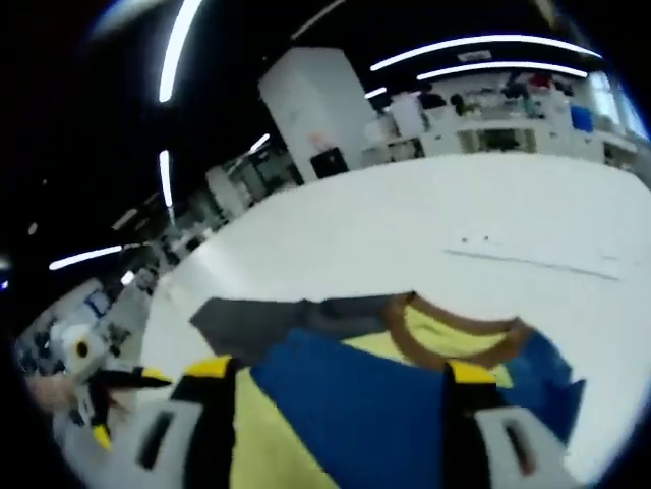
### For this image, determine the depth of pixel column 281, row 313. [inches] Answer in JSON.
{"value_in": 11.8}

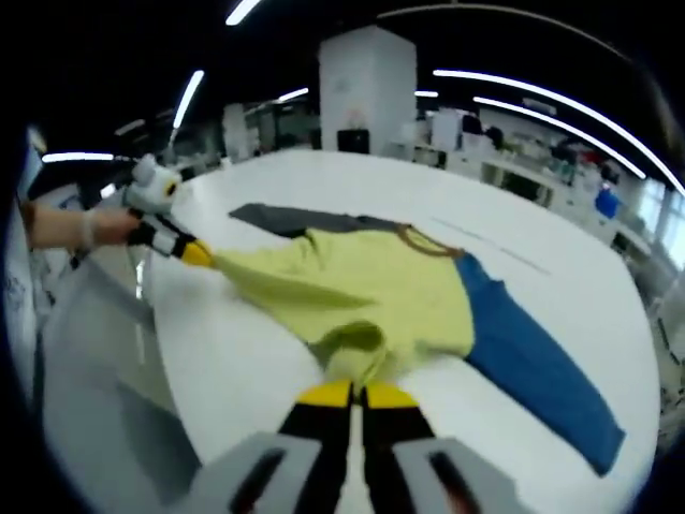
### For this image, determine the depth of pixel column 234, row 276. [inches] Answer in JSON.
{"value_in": 11.3}

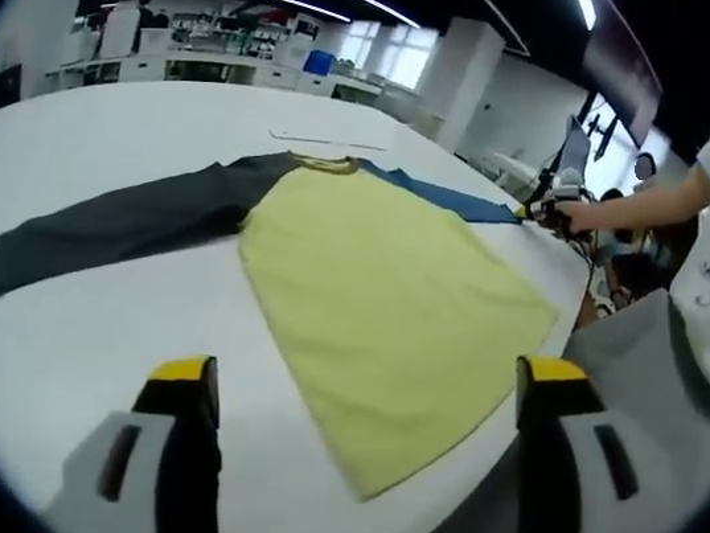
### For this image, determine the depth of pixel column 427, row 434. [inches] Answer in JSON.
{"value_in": 6.6}

